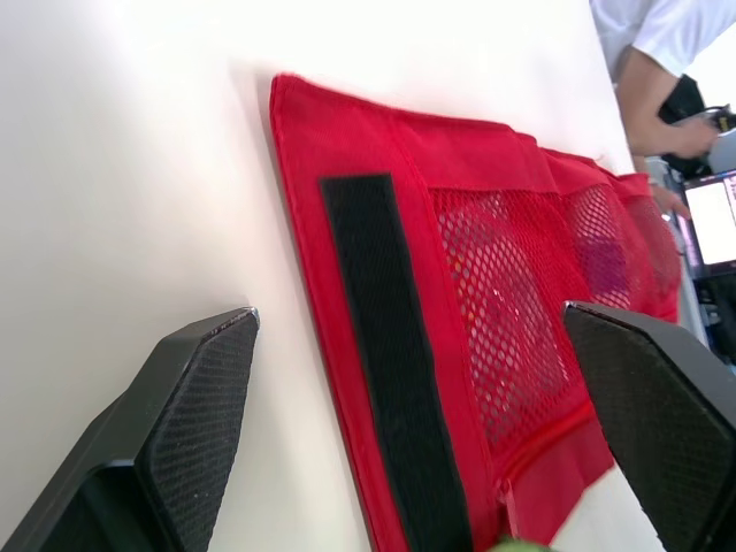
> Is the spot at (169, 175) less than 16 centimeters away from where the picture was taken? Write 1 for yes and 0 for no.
1
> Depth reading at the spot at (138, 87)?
9.2 centimeters.
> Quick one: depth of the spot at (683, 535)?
6.4 centimeters.
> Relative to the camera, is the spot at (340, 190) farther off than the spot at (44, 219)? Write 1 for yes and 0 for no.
1
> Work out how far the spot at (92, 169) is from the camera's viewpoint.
8.3 centimeters.
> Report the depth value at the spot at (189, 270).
9.2 centimeters.
